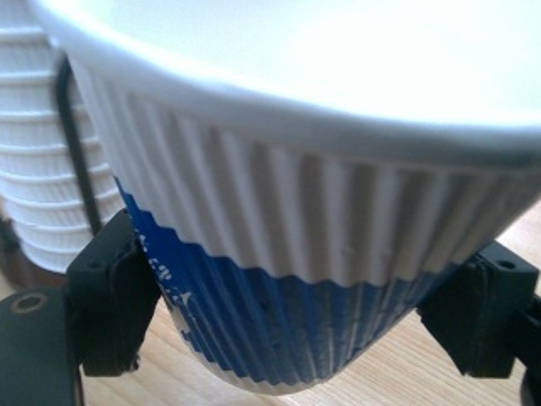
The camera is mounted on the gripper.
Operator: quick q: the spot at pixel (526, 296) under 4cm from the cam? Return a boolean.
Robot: false
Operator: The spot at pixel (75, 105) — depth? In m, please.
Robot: Looks like 0.131m.
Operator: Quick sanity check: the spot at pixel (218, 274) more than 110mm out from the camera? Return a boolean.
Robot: false
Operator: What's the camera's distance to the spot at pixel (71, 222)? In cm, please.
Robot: Close to 16.6cm.
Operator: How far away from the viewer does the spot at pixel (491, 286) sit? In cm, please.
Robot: It's about 6.9cm away.
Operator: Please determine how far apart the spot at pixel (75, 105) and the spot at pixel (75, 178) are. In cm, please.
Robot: Close to 3.4cm.
